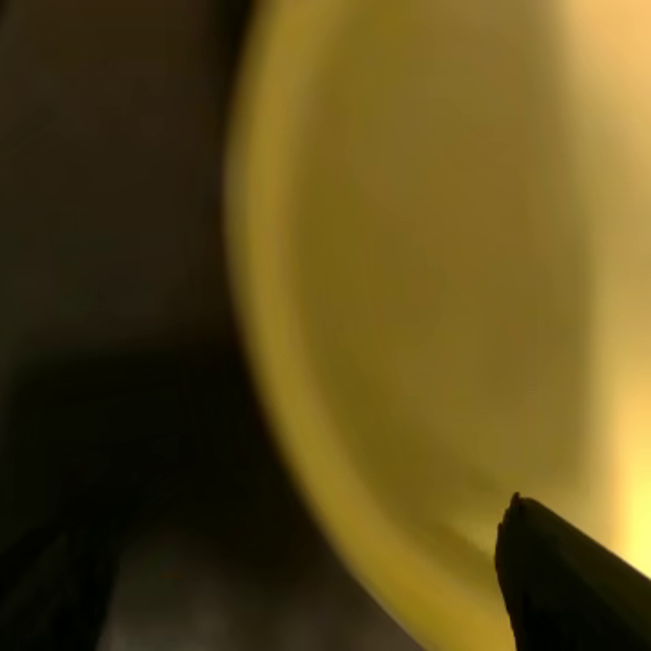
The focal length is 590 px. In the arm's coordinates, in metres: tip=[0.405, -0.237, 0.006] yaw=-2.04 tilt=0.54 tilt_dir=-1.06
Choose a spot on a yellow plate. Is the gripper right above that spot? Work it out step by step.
Yellow plate: pixel (552, 181)
Going straight down, the gripper lands at: (277, 519)
Offset right in the image: about 0.055 m
Offset up in the image: about 0.062 m
Image right, in the arm's axes = (cos(yaw), sin(yaw)) = (cos(-2.04), sin(-2.04)) = (-0.452, -0.892)
Image up, in the arm's axes = (-sin(yaw), cos(yaw)) = (0.892, -0.452)
Move = offset right * image right + offset up * image up = 0.055 * (-0.452, -0.892) + 0.062 * (0.892, -0.452) = (0.030, -0.077) m
Target = tip + move = (0.405, -0.237) + (0.030, -0.077) = (0.435, -0.314) m
Distance to move = sqrt(0.030^2 + (-0.077)^2) = 0.083 m
Lined up (within 0.02 m)? 0.083 >= 0.02, so no
